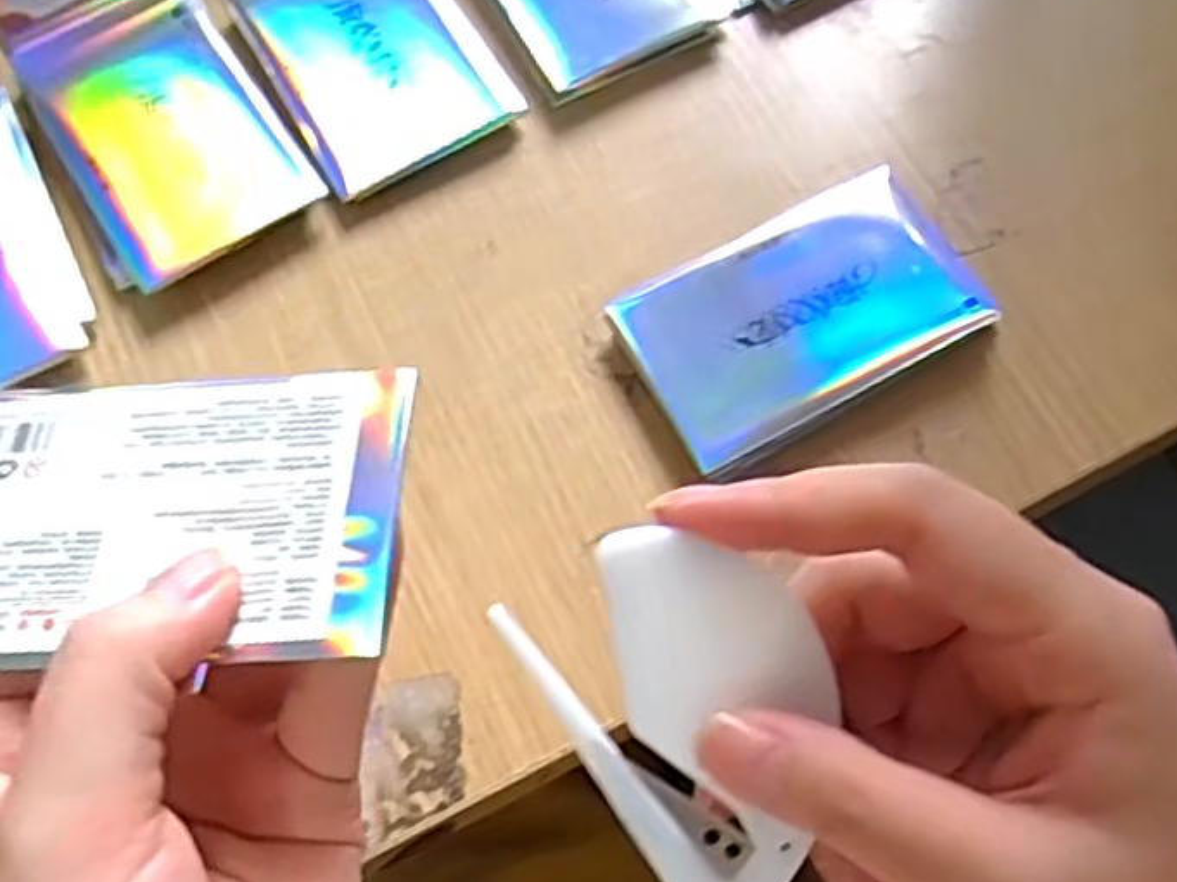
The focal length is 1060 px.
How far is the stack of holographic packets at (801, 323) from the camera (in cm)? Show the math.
Opposite edges: (654, 398), (940, 231)
True size ≈ 9.4 cm
Size in pixels = √((940 − 654)² + (398 − 231)²) = 331 px
Depth = focal length × true size ÷ size in pixels = 1060 × 9.4 ÷ 331 = 30.1 cm
